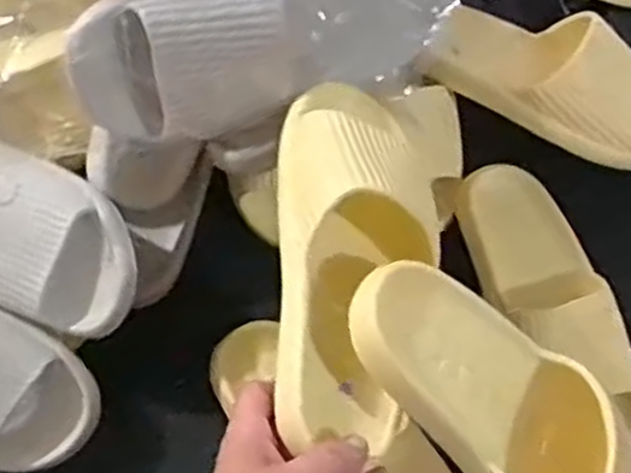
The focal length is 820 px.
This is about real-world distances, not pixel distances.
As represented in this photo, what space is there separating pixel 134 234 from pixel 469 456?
0.34 metres

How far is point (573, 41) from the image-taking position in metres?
0.71

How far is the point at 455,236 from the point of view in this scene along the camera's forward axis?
2.376 ft

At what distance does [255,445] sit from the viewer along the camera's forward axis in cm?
43.6

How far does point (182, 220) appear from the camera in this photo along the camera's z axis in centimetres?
67.7

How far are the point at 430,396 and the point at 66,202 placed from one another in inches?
11.65

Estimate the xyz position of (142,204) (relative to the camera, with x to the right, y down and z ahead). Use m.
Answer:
(-0.132, -0.025, 0.610)

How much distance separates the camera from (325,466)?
0.43 meters

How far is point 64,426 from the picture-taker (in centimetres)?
58.6

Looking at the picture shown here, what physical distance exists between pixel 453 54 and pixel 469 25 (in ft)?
0.09

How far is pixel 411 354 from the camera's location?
446mm

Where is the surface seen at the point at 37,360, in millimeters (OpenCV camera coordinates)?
(-198, 88, 570)

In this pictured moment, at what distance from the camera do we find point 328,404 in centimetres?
47.0

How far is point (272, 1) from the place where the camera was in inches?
19.65

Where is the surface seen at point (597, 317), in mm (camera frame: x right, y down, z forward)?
(212, 60, 650)
